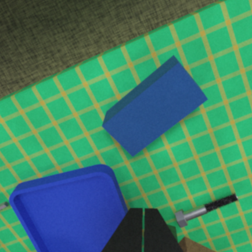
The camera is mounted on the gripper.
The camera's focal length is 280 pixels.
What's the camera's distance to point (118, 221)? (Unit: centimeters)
36.3 cm
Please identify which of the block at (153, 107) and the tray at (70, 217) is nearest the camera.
The block
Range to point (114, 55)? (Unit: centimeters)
28.1 cm
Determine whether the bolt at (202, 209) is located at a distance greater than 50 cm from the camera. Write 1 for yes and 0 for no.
0
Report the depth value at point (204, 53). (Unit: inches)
10.8 in
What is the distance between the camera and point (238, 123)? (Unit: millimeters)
304 mm
